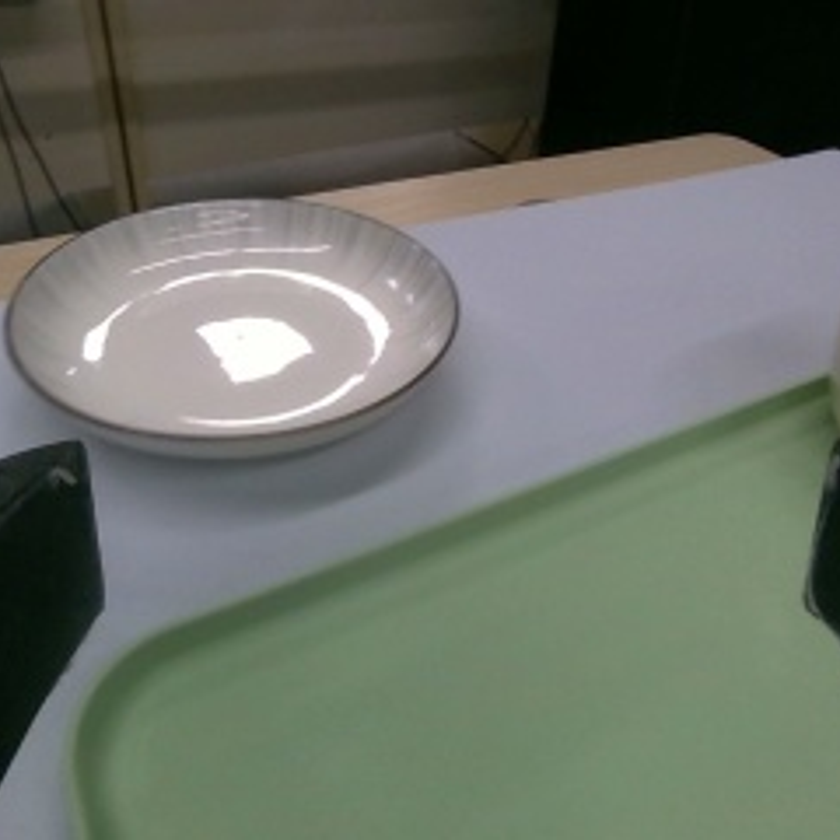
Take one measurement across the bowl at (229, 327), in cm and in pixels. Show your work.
Physical size ≈ 17.4 cm
Edges: (5, 329), (453, 329)
Size in pixels = 453 − 5 = 448 px
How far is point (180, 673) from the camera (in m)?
0.212
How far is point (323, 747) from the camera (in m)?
0.199
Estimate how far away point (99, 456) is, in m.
0.282
